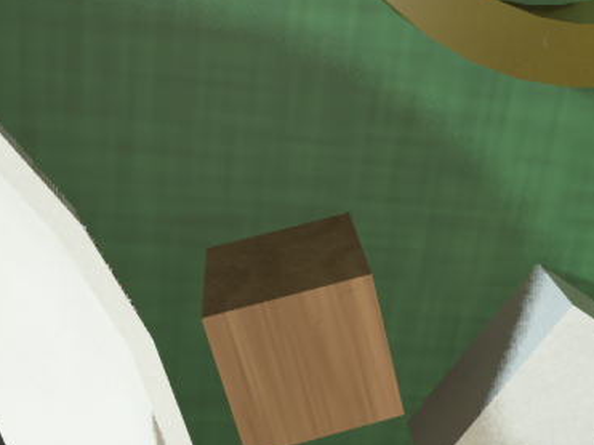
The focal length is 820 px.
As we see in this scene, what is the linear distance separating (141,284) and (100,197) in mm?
18

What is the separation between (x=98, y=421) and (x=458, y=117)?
82 mm

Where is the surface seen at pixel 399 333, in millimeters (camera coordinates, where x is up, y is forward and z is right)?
(-23, 166, 21)

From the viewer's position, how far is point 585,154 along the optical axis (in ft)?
0.51

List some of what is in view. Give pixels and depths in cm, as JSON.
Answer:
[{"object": "block", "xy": [537, 394], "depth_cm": 15.2}, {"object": "cube", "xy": [298, 335], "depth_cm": 13.3}]

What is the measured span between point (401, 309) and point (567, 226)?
0.04 m

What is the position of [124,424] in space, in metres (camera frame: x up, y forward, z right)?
(-0.032, 0.133, -0.027)

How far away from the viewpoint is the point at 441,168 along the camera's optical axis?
0.15 m

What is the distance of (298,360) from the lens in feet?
0.44

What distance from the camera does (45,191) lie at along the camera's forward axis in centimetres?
9.4

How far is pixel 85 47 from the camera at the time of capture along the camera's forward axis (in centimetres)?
14.1

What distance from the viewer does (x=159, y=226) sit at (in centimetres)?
15.4

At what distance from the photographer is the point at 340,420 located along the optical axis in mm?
140

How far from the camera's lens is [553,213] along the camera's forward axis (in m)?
0.16

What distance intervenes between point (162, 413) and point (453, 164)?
7.5cm
